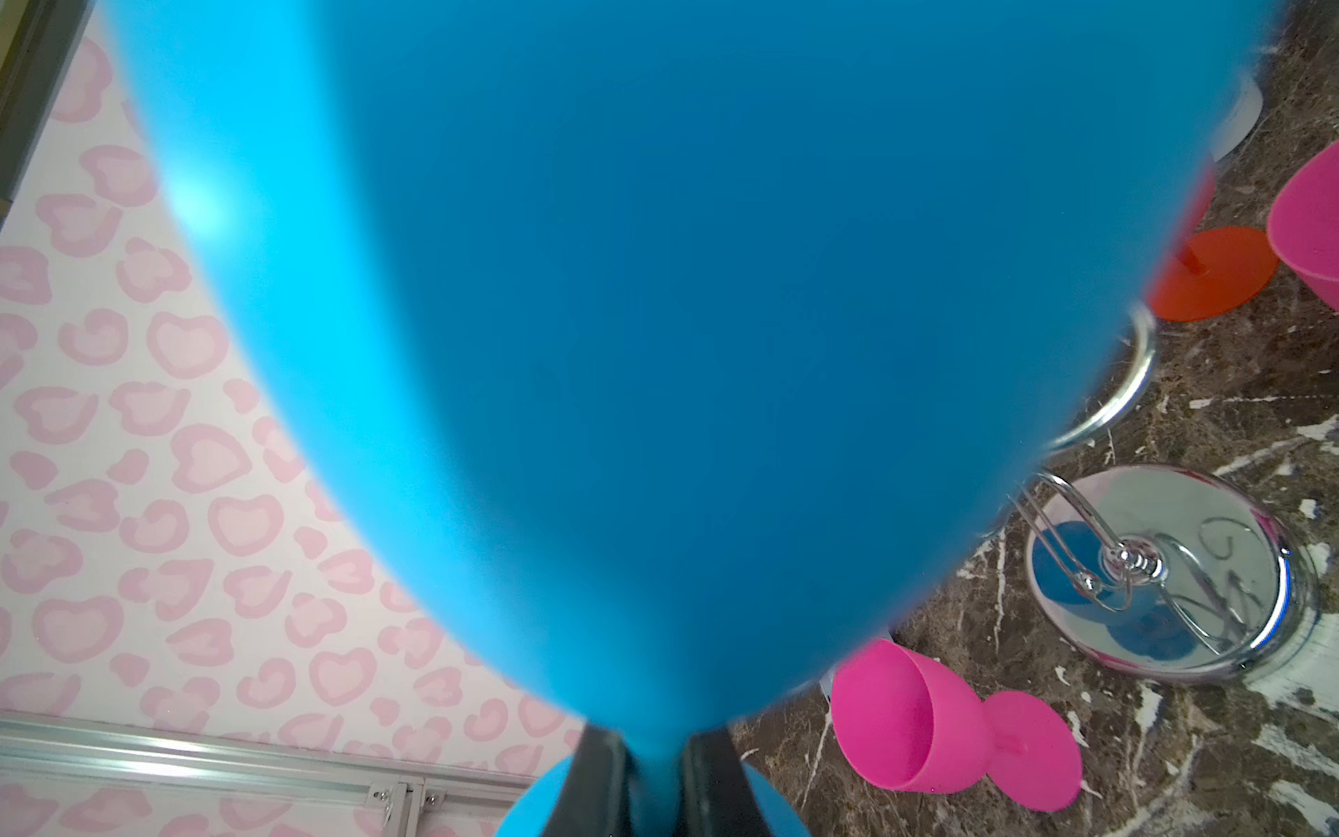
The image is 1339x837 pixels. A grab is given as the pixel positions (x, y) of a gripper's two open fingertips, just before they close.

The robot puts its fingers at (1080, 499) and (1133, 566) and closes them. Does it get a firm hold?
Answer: No

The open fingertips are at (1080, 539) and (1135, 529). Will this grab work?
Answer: Yes

